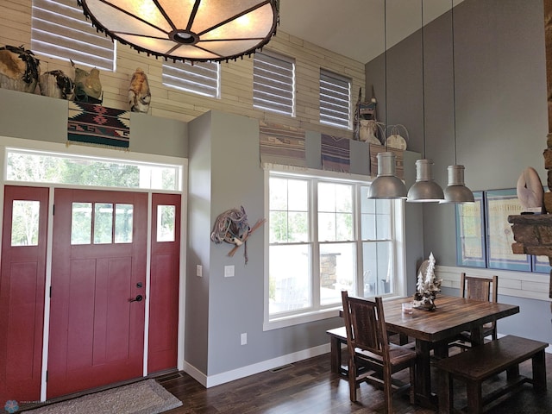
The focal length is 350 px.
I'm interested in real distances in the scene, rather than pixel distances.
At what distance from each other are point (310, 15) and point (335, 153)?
2182 mm

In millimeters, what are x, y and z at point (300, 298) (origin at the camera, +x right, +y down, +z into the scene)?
(306, 1144, 4383)

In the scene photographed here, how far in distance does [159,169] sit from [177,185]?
0.27 m

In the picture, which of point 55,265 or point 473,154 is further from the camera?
point 473,154

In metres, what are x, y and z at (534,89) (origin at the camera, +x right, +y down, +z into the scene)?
(3.34, -1.52, 4.54)

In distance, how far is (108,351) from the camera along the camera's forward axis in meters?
3.56

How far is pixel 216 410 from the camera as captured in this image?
307 centimetres

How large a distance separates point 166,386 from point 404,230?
3.92m

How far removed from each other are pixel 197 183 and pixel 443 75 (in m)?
4.29

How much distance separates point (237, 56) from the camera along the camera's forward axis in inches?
71.0

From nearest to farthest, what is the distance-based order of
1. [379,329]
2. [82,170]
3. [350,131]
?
1. [379,329]
2. [82,170]
3. [350,131]

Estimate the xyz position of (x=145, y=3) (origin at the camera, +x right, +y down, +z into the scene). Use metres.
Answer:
(-0.53, -0.82, 1.42)

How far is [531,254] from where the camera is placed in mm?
1347

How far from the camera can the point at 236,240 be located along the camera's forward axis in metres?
3.72

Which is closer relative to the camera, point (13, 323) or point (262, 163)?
point (13, 323)

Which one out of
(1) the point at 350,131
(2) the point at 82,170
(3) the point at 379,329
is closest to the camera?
(3) the point at 379,329

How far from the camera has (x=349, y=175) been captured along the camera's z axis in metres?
4.84

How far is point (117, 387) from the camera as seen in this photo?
11.5ft

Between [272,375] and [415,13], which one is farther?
[415,13]

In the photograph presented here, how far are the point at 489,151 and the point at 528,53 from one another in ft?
4.31

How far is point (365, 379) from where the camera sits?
126 inches

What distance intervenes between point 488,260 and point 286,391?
3.44 meters

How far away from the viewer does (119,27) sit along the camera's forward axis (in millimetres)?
1572
